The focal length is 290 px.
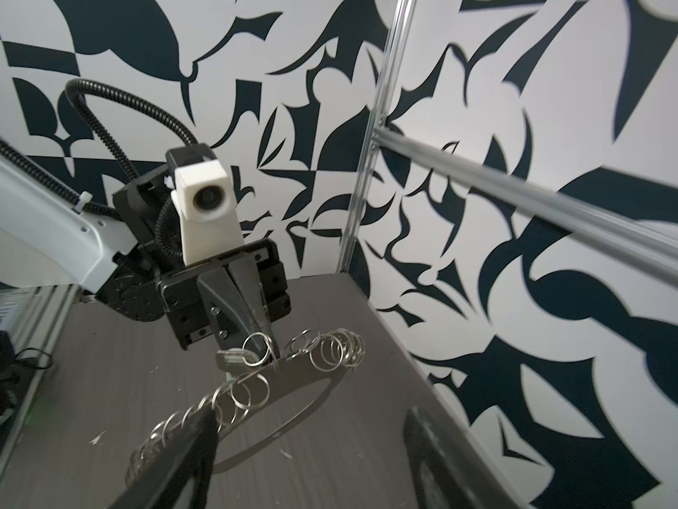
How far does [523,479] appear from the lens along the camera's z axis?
50.5 centimetres

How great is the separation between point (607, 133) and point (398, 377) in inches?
19.92

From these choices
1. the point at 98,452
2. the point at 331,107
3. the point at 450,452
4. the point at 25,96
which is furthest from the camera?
the point at 331,107

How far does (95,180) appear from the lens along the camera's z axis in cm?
56.1

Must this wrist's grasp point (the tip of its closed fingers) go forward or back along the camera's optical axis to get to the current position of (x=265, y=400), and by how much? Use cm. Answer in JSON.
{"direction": "forward", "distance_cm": 7.2}

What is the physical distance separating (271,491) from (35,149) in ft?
2.327

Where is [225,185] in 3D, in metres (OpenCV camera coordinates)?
(-0.076, -0.043, 0.184)

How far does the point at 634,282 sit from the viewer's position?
38.6 centimetres

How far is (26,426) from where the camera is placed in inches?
15.38

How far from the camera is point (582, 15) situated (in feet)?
1.341

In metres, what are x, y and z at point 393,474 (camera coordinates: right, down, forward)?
(0.086, 0.334, 0.468)

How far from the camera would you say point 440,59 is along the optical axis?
1.988 feet

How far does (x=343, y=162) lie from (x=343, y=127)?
8.7cm

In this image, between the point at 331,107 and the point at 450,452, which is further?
the point at 331,107

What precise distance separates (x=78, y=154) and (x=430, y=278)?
0.779 meters

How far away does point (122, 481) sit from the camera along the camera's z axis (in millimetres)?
369

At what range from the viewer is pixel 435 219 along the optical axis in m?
0.646

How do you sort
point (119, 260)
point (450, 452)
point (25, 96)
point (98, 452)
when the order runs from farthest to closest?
1. point (25, 96)
2. point (98, 452)
3. point (119, 260)
4. point (450, 452)

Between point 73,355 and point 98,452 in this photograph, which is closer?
point 98,452

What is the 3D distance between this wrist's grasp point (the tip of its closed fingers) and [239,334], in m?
0.143

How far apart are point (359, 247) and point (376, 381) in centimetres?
40.2

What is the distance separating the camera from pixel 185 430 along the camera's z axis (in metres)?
0.075

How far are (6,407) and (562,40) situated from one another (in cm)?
94.6

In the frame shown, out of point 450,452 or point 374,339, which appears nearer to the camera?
point 450,452

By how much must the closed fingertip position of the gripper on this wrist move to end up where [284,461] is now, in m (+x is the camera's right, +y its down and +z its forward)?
(-0.077, 0.256, 0.349)

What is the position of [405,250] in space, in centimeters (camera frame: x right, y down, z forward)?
(16.2, -0.9, 73.3)

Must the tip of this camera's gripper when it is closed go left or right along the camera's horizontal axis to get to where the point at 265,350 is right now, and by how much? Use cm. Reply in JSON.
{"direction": "left", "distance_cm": 3.6}
